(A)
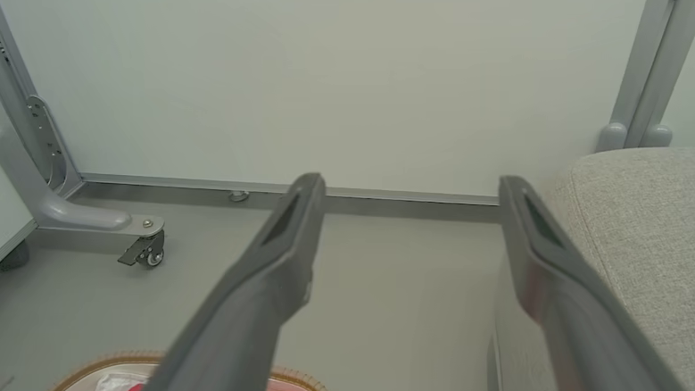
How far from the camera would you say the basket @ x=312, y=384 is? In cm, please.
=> 43.7 centimeters.
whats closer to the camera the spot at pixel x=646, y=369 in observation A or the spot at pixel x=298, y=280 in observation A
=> The spot at pixel x=646, y=369 in observation A.
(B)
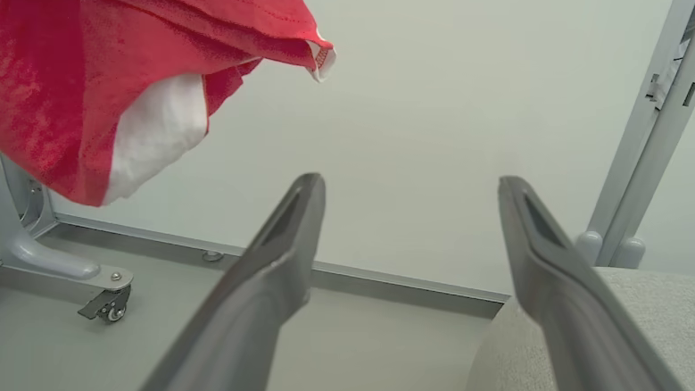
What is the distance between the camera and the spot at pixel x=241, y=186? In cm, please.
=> 76.6 centimeters.
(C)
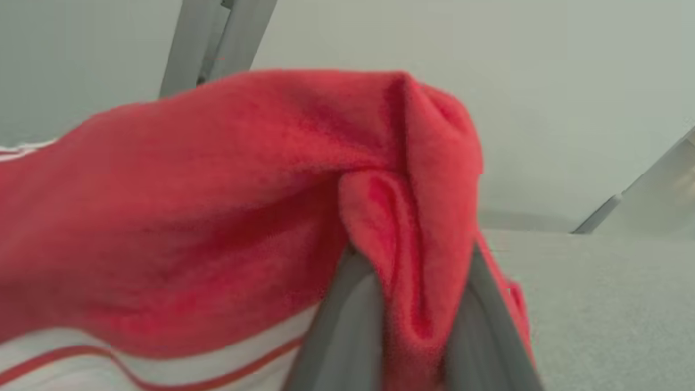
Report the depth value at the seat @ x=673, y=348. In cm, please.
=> 37.8 centimeters.
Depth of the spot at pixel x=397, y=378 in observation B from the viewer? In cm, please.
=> 70.5 centimeters.
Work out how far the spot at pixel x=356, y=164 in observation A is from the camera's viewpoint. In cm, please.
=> 76.3 centimeters.
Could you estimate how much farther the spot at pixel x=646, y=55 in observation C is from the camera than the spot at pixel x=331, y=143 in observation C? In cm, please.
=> 55.3 centimeters.
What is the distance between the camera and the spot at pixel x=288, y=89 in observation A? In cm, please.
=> 69.4 centimeters.
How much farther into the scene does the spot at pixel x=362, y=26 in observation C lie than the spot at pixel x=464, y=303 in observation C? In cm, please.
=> 41.5 centimeters.
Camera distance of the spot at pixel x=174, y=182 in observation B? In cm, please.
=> 78.6 centimeters.
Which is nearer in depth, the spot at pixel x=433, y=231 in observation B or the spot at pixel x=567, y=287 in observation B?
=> The spot at pixel x=567, y=287 in observation B.
